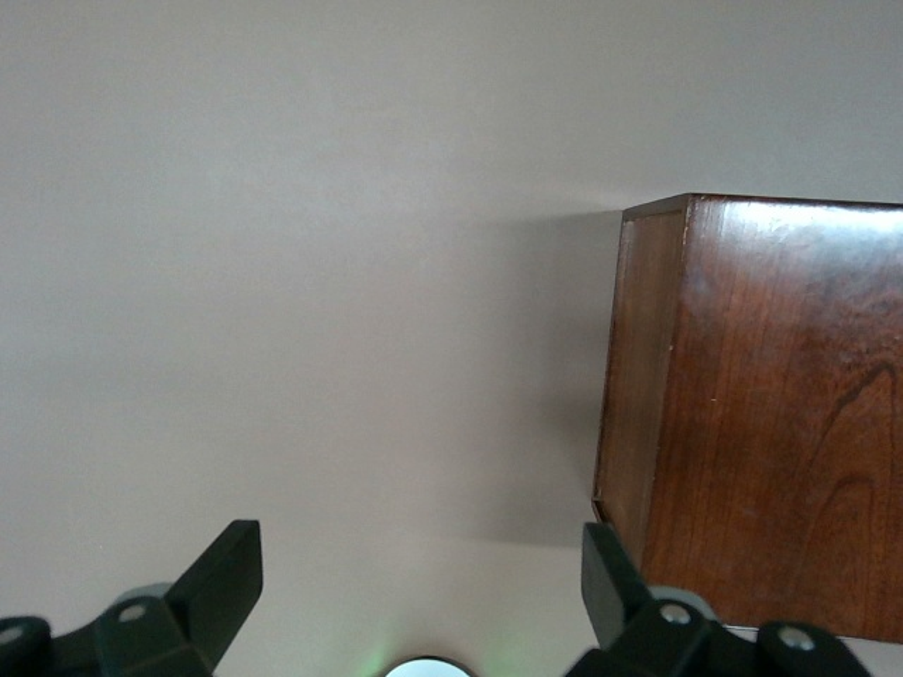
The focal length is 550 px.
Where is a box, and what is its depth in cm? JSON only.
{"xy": [755, 408], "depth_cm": 41.1}
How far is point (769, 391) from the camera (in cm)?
40.8
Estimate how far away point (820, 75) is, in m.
0.557
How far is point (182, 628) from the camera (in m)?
0.114
